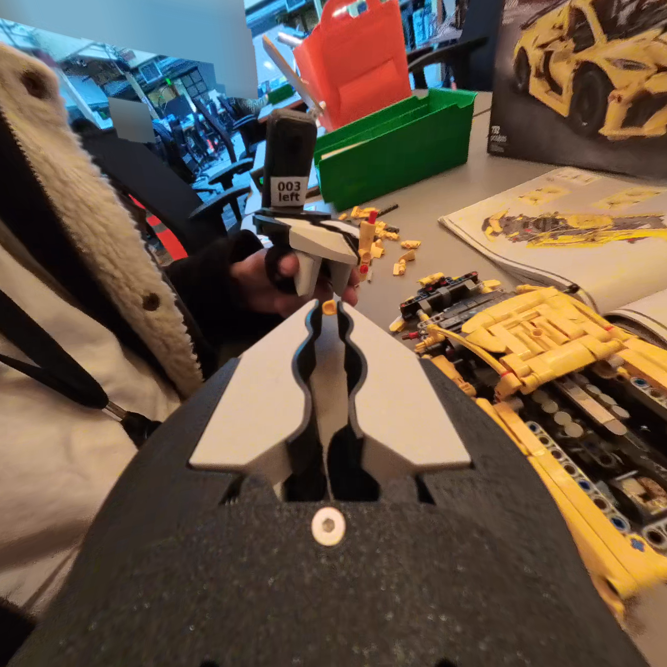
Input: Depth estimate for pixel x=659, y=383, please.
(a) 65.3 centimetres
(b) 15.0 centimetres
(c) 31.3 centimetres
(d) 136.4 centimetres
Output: b
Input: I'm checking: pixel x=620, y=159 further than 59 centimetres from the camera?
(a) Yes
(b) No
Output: b
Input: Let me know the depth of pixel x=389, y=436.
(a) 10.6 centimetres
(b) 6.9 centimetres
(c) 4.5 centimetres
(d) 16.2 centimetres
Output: b
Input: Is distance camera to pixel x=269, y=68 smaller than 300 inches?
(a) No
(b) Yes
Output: b
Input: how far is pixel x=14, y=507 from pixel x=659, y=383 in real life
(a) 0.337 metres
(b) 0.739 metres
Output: a
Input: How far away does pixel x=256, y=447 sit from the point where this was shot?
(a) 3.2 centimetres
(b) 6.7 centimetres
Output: b
